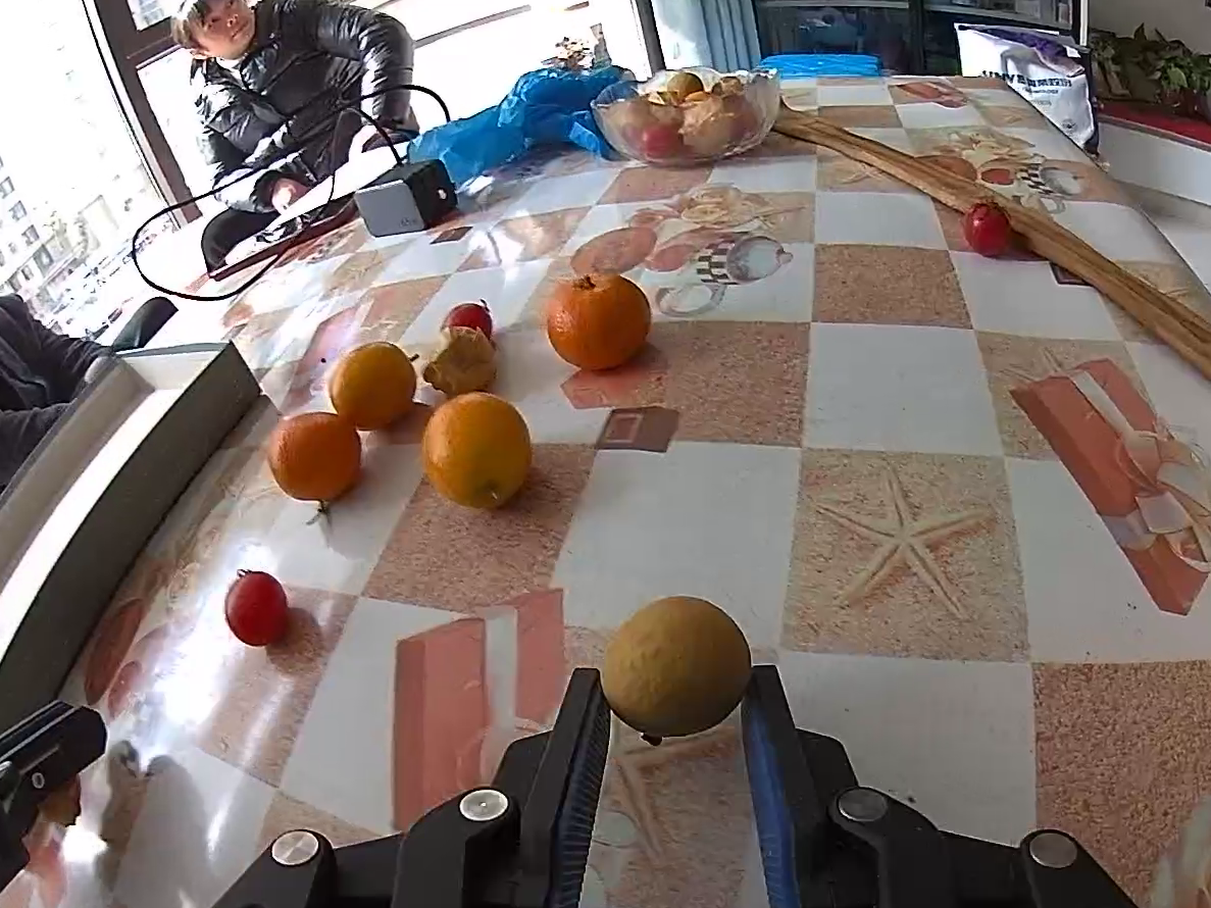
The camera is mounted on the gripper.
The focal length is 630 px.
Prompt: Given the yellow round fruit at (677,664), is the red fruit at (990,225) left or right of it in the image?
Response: Right.

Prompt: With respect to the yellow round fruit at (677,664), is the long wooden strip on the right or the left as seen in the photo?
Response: Right.

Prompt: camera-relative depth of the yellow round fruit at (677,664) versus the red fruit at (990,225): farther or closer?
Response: Closer.

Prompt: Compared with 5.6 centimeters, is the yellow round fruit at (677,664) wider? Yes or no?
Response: No.

